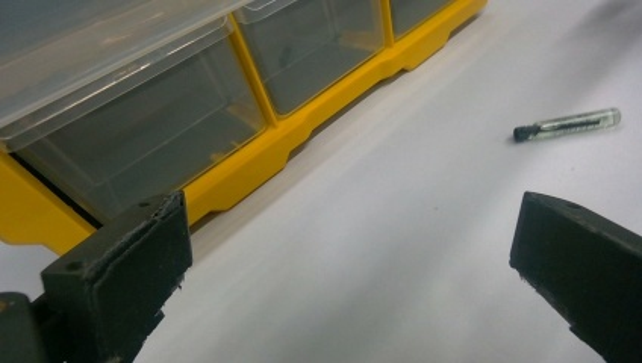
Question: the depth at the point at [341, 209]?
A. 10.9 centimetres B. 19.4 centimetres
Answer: B

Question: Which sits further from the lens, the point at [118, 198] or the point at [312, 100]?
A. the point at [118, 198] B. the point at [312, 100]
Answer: B

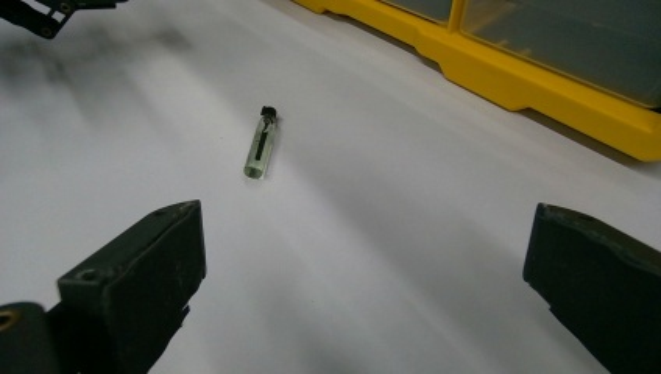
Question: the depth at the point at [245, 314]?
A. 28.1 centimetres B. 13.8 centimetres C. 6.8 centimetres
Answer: B

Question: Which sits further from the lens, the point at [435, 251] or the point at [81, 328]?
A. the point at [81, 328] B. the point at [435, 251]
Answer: B

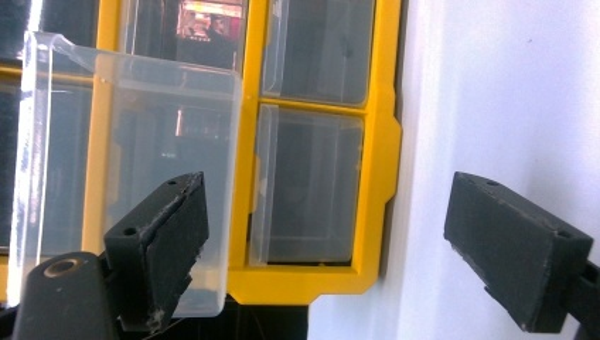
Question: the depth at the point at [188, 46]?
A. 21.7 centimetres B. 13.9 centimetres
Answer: A

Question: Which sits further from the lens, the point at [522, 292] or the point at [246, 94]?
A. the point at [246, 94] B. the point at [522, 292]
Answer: A

